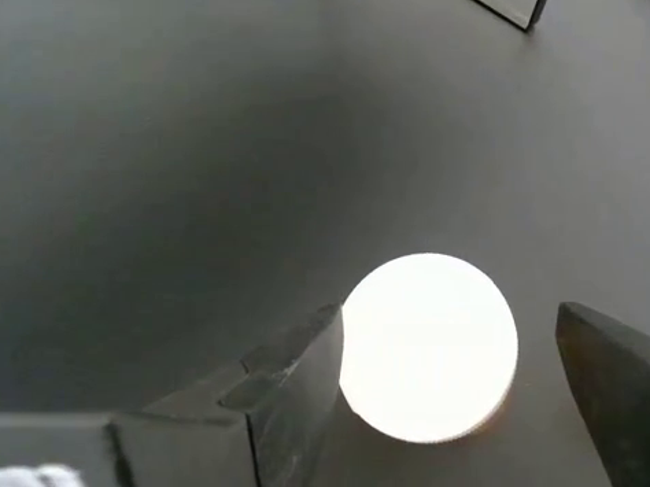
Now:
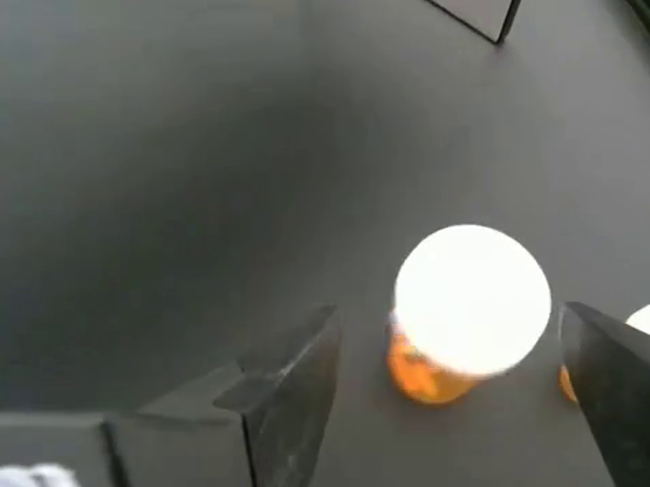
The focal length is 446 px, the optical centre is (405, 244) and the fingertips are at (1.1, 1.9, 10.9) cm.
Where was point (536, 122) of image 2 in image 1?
[569, 118]
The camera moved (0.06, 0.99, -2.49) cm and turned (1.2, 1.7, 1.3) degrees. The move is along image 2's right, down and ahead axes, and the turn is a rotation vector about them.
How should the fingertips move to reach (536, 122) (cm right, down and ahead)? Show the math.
Match in image 1: (569, 118)
Lens distortion: small
Without the rotation = (569, 118) rotated by (-1.2, -1.7, -1.3) degrees = (551, 126)
Shift in x = 551 - 536 = 15 px
Pixels from centre = 551 - 405 = 146 px
Depth = (focal length × move right - pixels from centre × move ahead) / shift = (446 × 0.06 - 146 × (-2.49)) / 15 = (26.76 - (-363.54)) / 15 = 390.3 / 15 = 26.0 cm
Right of the camera = (x - centre x) × depth / focal length = (536 - 405) × 26.0 / 446 = 7.6 cm
Down from the camera = (y - centre y) × depth / focal length = (122 - 244) × 26.0 / 446 = -7.1 cm
Offset = (right, down, depth) - fingertips = (7.6, -7.1, 26.0) - (1.1, 1.9, 10.9) = (6.5, -9.0, 15.1) cm
Between the fingers? no
